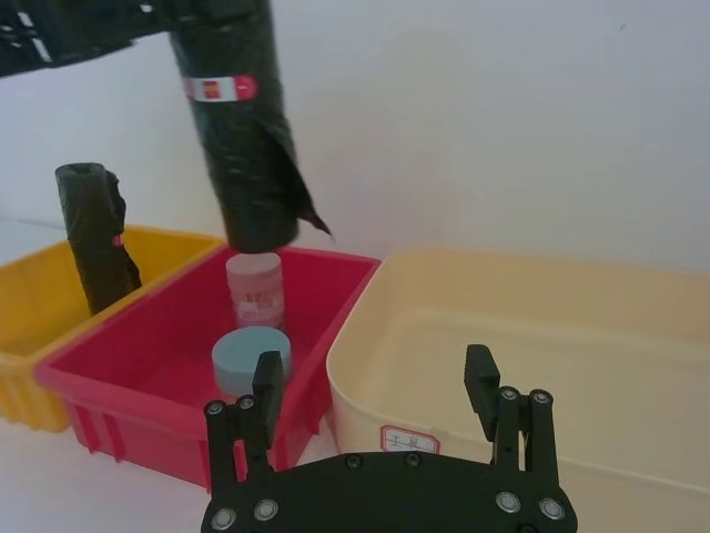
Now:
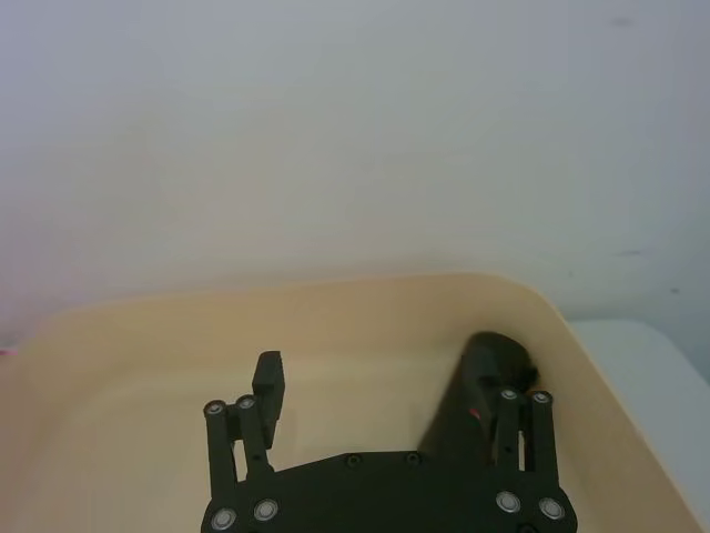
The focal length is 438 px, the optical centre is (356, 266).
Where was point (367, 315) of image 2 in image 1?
[629, 300]
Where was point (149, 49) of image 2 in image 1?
[518, 79]
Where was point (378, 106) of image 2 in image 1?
[681, 137]
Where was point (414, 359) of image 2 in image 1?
[661, 346]
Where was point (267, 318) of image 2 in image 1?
[546, 284]
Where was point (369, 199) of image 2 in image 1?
[646, 210]
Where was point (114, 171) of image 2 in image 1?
[454, 159]
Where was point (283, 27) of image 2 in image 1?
[624, 73]
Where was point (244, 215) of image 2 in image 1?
[536, 207]
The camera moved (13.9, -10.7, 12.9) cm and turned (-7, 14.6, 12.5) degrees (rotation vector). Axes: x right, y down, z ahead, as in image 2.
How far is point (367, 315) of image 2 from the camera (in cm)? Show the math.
Same point in image 1: (629, 300)
Lens distortion: small
With the camera's turn undone = (629, 300) rotated by (7, -14.6, -12.5) degrees = (490, 204)
Disparity in x = 490 − 367 = 123 px
Pixels from centre = 490 − 356 = 134 px
Depth = (focal length × move right − pixels from centre × move ahead) / disparity = (438 × 13.9 − 134 × 12.9) / 123 = (6088.2 − 1728.6) / 123 = 4359.6 / 123 = 35.4 cm
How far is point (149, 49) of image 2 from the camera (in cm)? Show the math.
Same point in image 1: (518, 79)
Lens distortion: small
With the camera's turn undone = (518, 79) rotated by (7, -14.6, -12.5) degrees = (357, 3)
Disparity in x = 357 − 149 = 208 px
Pixels from centre = 357 − 356 = 1 px
Depth = (focal length × move right − pixels from centre × move ahead) / disparity = (438 × 13.9 − 1 × 12.9) / 208 = (6088.2 − 12.9) / 208 = 6075.3 / 208 = 29.2 cm
